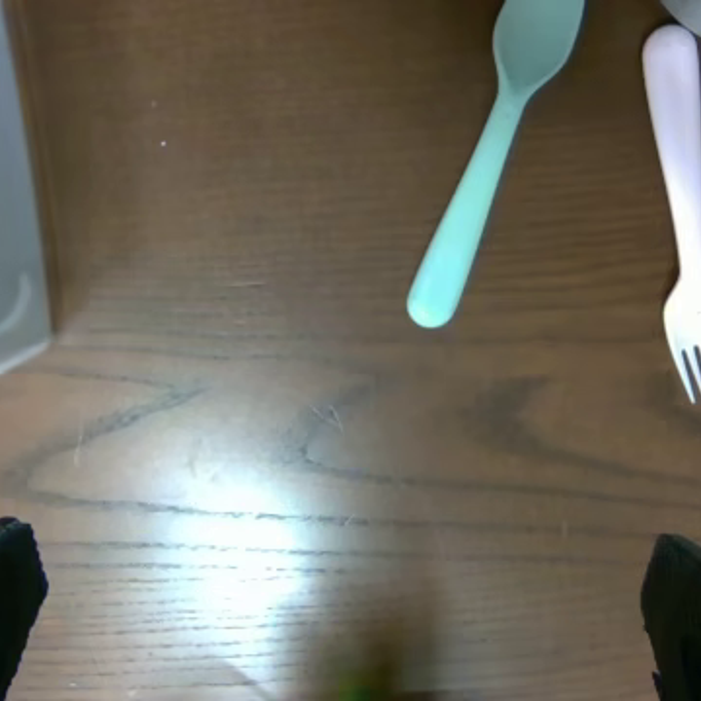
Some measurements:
gripper advance to level with the mint-green plastic spoon	21.5 cm
the white utensil at 670,55 L/R	right
lateral correction for the mint-green plastic spoon	right: 7.9 cm
